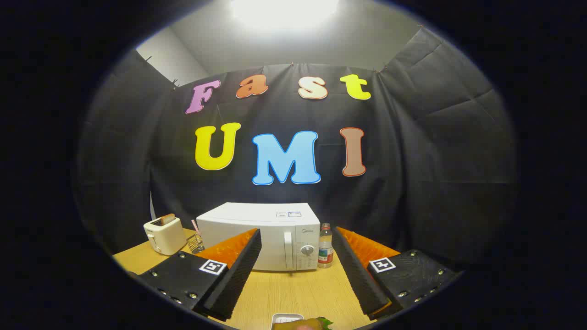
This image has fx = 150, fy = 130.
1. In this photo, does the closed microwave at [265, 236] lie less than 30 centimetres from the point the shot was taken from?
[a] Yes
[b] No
b
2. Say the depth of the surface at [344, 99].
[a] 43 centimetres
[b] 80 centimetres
b
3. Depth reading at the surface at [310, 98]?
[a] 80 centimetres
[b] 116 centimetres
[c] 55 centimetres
a
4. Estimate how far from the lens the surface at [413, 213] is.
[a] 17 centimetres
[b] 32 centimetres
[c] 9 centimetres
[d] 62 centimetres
d
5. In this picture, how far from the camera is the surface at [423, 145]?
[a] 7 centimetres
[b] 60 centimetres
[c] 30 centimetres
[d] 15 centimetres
b
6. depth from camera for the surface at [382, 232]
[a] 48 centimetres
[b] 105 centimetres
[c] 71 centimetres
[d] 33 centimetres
c
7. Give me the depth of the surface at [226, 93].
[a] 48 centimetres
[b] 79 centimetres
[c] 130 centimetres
b
